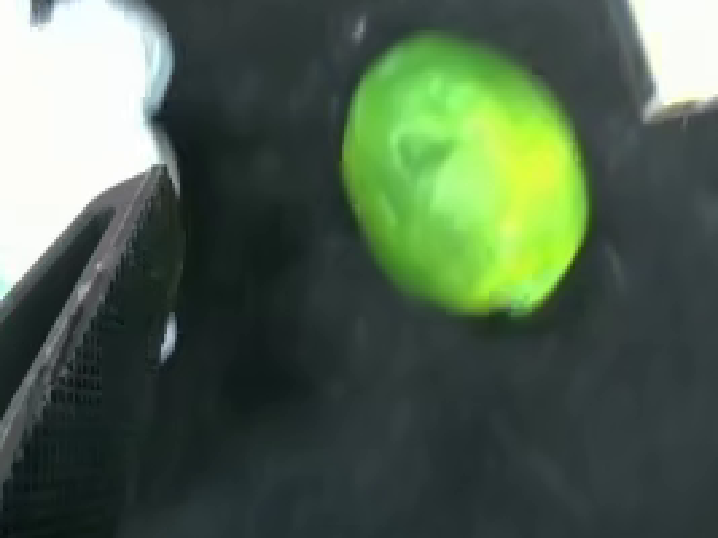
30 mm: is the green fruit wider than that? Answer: yep
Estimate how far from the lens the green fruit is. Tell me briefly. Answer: 223 mm from the camera.
